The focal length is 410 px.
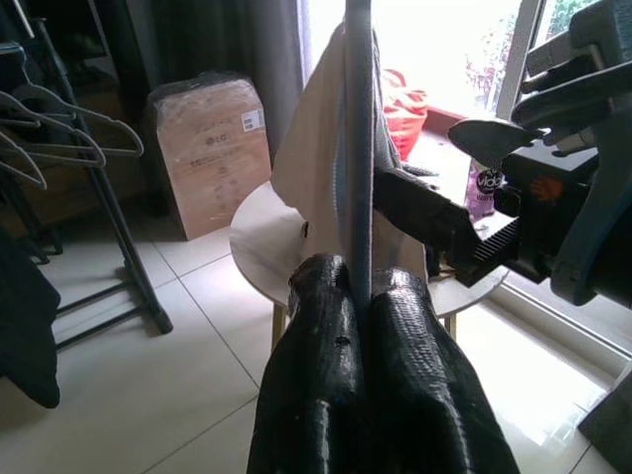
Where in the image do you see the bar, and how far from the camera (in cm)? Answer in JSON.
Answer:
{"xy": [357, 149], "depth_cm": 8.0}

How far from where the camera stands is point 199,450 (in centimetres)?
86.2

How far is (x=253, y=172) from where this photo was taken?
4.649 ft

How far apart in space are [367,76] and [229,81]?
1.31 metres

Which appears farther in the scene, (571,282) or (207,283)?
(207,283)

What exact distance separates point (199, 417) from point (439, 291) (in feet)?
2.04

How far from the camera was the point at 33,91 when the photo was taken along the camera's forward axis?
0.78 meters

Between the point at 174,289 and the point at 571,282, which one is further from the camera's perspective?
the point at 174,289

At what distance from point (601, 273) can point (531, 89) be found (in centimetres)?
8.0

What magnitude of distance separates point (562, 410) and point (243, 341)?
0.79 metres

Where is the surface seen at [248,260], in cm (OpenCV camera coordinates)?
(-12.3, 4.5, 74.3)

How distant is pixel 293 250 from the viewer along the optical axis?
75.7 cm

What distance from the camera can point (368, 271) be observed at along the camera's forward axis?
8.3cm

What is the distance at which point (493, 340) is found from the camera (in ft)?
3.54

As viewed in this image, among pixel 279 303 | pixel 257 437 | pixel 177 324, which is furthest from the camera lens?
pixel 177 324

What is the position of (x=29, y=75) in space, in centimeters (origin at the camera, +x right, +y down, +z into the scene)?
(-56.7, -32.1, 79.4)

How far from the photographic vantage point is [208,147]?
128.5cm

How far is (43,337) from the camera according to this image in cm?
90.3
